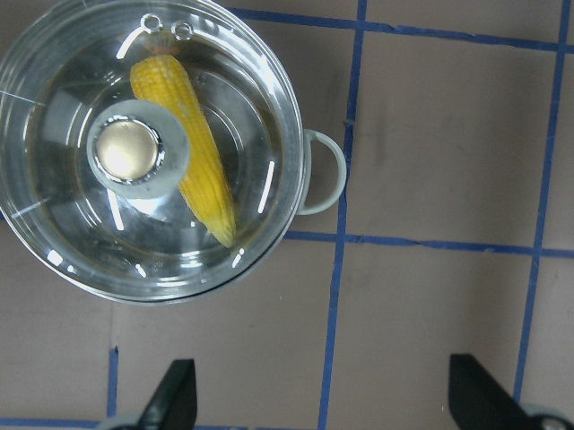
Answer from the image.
Query: With axes x right, y down, z forward, give the vector in m that goes from the camera to the corn.
Result: (-0.115, -0.115, 0.356)
Query: Hey, could you tell me where the beige-topped knob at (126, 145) sits relative to the gripper camera? Give me x, y, z in m, with the axes defined as x right, y down, z forward.
Result: (-0.106, -0.043, 0.265)
